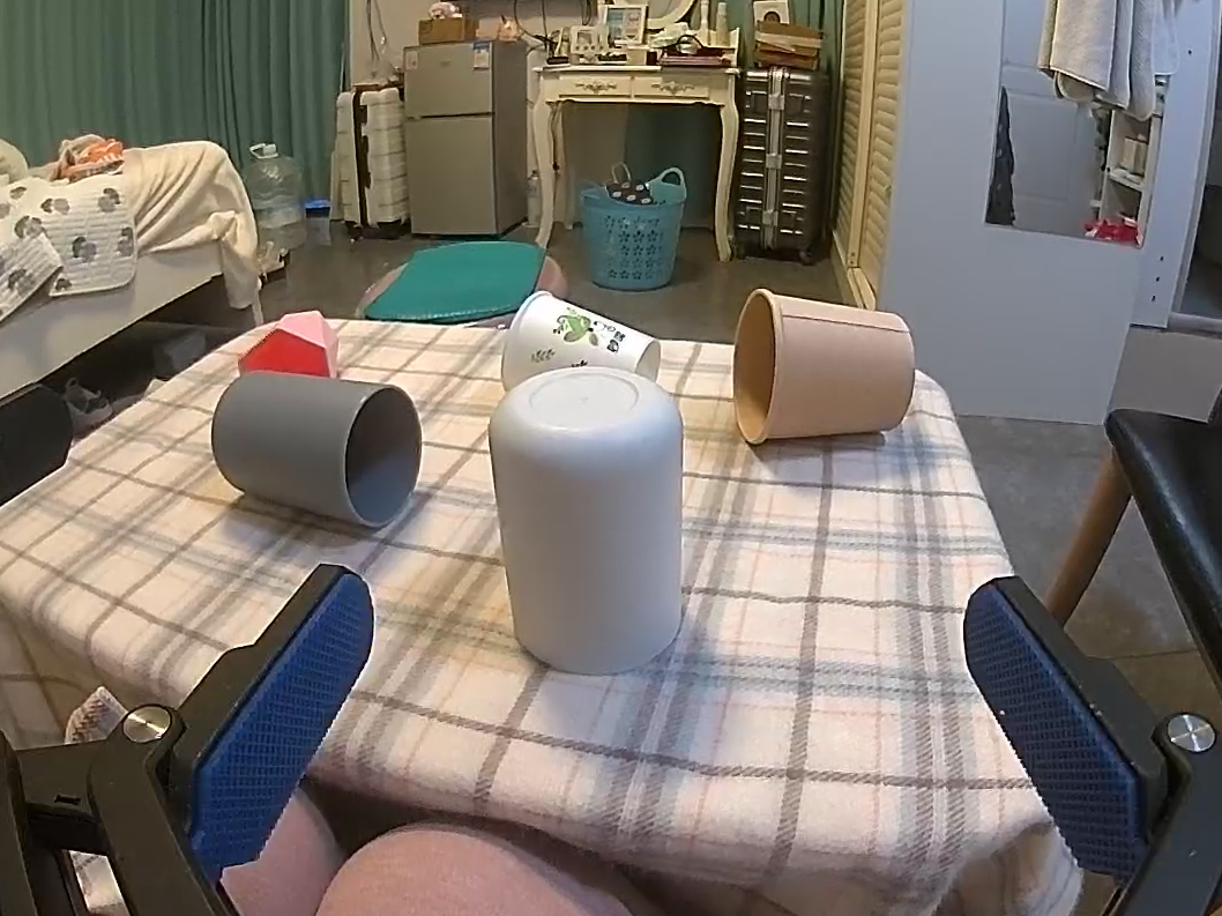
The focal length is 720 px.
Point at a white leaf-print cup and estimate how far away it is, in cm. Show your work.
Pixel: (575, 340)
Edge pixels: (504, 342), (644, 332)
Span in pixels = sqrt((644 - 504)^2 + (342 - 332)^2) = 140 px
Actual span ≈ 8.4 cm
Depth = focal length * actual span / span in pixels = 720 * 8.4 / 140 = 43.2 cm
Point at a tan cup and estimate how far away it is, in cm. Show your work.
Pixel: (821, 380)
Edge pixels: (824, 303), (824, 437)
Span in pixels = 437 - 303 = 134 px
Actual span ≈ 7.5 cm
Depth = focal length * actual span / span in pixels = 720 * 7.5 / 134 = 40.3 cm
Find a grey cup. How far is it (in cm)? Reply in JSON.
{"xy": [319, 445], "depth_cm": 29.9}
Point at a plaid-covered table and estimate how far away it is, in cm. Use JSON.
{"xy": [789, 690], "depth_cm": 24.6}
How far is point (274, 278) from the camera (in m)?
2.36
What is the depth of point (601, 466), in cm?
22.4
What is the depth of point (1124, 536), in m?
1.12
